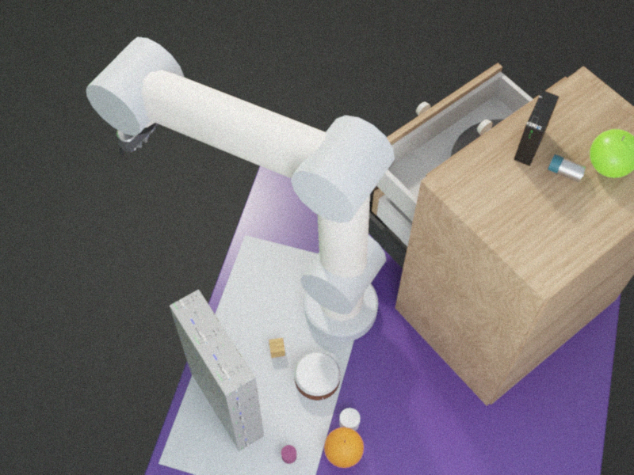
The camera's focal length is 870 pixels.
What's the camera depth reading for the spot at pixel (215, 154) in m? 2.70 meters
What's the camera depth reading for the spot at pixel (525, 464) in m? 1.55 meters
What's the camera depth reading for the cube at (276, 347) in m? 1.63 meters
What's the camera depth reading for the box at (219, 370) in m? 1.32 meters
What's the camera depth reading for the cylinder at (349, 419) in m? 1.56 meters
